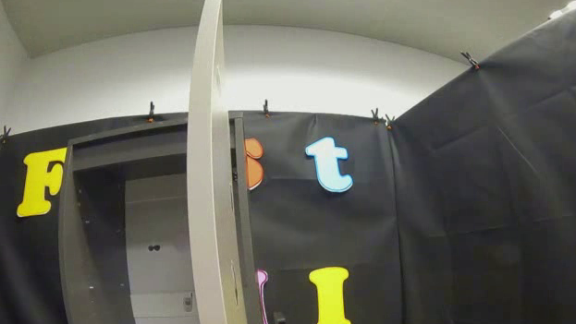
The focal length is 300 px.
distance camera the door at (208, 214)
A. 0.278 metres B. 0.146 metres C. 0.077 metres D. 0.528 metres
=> B
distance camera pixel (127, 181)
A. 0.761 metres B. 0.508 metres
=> A
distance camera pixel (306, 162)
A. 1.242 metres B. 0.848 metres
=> A
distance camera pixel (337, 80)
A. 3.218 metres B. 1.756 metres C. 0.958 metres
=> B
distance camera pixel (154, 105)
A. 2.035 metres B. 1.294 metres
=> B
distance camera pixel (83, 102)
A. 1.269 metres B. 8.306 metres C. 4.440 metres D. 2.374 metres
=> A
